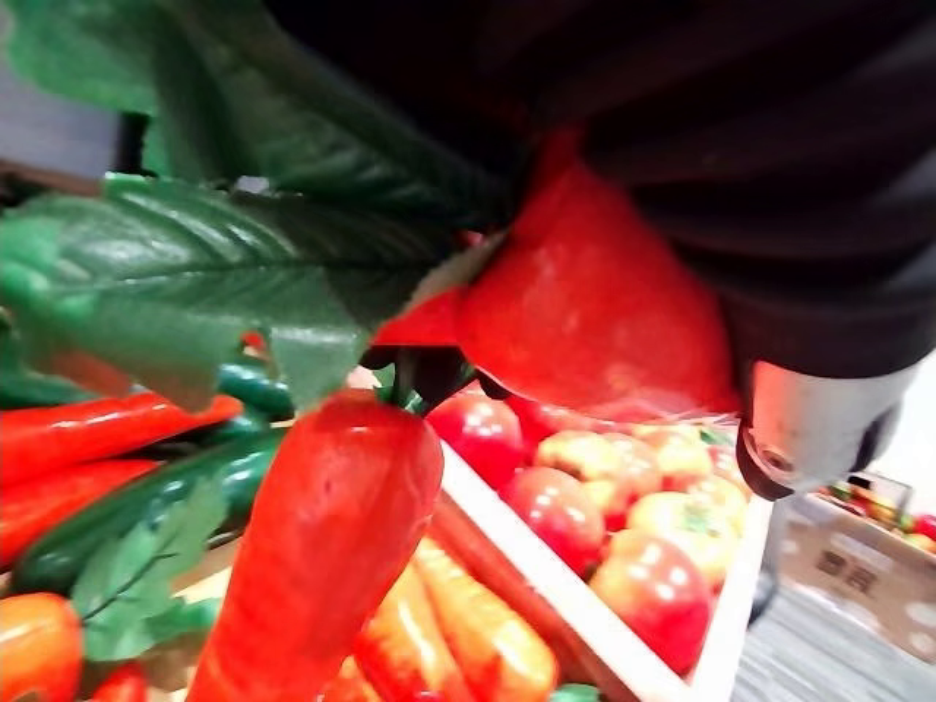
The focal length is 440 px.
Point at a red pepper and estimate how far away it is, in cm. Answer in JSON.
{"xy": [345, 497], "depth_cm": 10.2}
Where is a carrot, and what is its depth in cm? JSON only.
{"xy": [508, 664], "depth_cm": 20.7}
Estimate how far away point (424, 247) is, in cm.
7.6
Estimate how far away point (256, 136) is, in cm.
6.7
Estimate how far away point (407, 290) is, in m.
0.075
